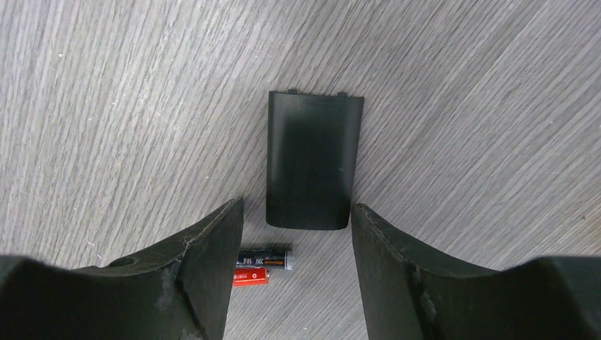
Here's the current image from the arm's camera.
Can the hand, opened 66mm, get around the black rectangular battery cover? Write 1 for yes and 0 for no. 1
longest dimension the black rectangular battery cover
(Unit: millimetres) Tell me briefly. 61mm.
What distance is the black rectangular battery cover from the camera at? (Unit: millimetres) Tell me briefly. 124mm from the camera.
